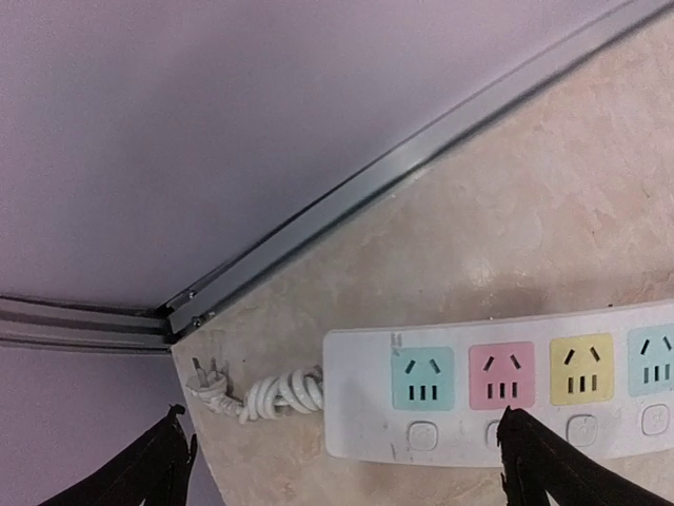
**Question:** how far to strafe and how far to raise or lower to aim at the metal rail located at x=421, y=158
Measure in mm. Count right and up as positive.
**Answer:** 57, 37

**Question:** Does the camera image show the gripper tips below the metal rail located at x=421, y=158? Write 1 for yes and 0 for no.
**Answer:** 1

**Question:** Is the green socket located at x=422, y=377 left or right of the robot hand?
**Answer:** right

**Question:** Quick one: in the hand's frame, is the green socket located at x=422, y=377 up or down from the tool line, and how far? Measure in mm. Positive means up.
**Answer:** -53

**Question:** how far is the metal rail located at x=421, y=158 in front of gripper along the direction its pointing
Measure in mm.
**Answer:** 189

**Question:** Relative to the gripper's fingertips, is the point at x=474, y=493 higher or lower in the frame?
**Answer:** lower

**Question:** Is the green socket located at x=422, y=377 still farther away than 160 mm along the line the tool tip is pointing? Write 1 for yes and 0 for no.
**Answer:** 0

